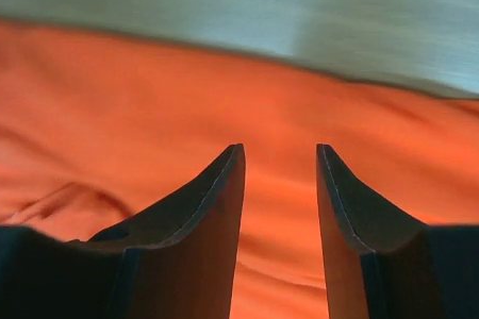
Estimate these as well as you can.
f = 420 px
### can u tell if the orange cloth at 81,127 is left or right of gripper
Should be left.

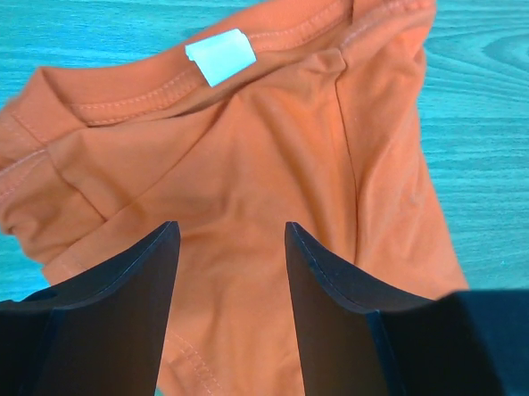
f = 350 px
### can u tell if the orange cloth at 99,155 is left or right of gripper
Should be left.

